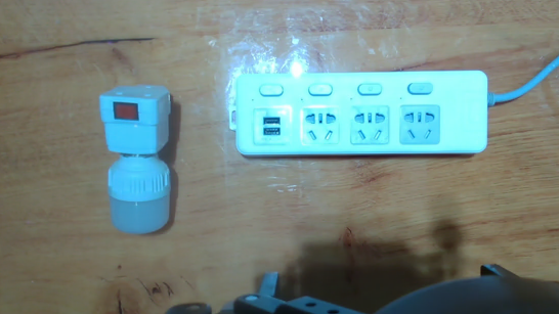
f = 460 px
How far does the camera sit from the spot at pixel (x=240, y=110)? Give it in centimetres.
=> 39.7
Distance of the spot at pixel (x=222, y=160) relative to the spot at pixel (x=278, y=19)? Give it in centimetres.
=> 13.8
what is distance of the spot at pixel (x=390, y=219) to the camera
Give it in centimetres.
=> 42.3
How far is the spot at pixel (x=222, y=160) from where the picture was taken? Give it in centimetres.
=> 42.9
Estimate how far from the lens the spot at pixel (x=278, y=19) is. Give it in centimetres.
=> 42.6
At what distance from the camera does the spot at pixel (x=103, y=297) appear? Give it in centimetres.
=> 43.4
